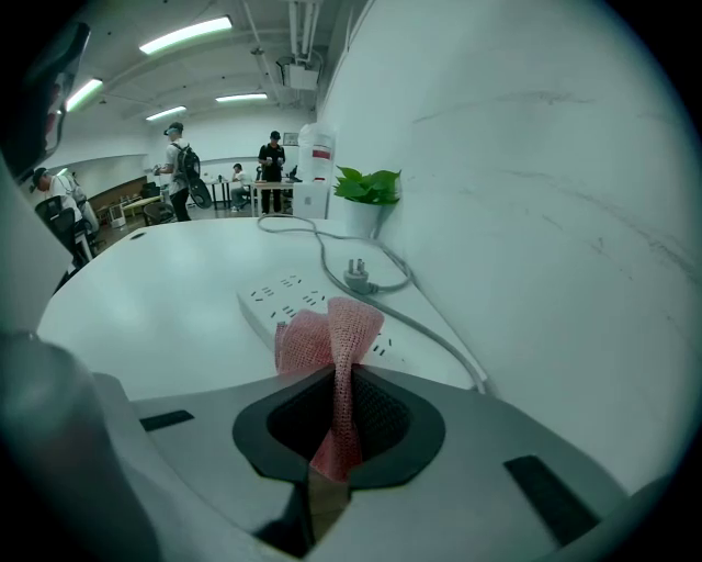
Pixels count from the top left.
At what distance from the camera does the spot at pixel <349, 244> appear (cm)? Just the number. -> 40.1
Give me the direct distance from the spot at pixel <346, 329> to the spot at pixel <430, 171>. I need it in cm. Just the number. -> 30.6
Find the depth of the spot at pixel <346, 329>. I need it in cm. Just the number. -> 11.2
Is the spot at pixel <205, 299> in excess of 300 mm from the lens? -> No
